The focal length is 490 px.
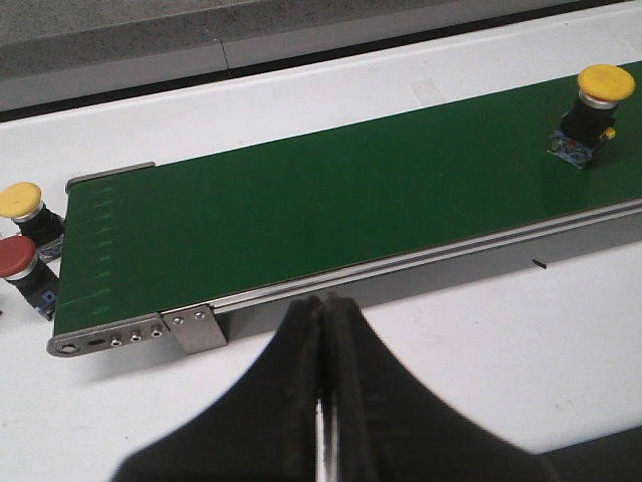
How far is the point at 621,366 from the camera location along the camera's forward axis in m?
0.375

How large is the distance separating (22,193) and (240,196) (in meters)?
0.188

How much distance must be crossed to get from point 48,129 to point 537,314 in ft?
1.846

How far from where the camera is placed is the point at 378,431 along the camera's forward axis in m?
0.067

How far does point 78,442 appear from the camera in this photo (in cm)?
36.8

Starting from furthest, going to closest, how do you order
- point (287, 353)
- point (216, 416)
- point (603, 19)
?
point (603, 19), point (287, 353), point (216, 416)

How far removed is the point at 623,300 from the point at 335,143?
0.898 ft

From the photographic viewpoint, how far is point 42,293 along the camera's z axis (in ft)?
1.339

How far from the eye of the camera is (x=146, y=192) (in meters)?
0.423

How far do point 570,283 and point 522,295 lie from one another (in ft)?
0.142

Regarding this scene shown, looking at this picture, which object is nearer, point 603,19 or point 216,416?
point 216,416

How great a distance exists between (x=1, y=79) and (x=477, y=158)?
0.528 meters

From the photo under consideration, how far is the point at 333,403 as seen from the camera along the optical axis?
3.71 inches

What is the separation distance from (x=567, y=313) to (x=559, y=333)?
0.021 metres

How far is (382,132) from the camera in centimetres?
44.8

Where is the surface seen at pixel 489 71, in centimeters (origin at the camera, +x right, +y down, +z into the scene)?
(20.3, -17.8, 60.1)

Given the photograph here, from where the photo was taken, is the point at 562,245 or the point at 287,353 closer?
the point at 287,353

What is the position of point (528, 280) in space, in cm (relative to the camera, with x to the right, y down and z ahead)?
(17.7, 5.3, 42.4)

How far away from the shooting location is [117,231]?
39.8 centimetres

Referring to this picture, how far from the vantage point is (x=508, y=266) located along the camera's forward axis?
1.426ft

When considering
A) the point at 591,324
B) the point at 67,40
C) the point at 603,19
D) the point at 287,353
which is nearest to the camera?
the point at 287,353

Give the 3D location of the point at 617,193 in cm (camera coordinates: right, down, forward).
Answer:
(23.0, -2.0, 38.5)

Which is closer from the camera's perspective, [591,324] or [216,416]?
[216,416]
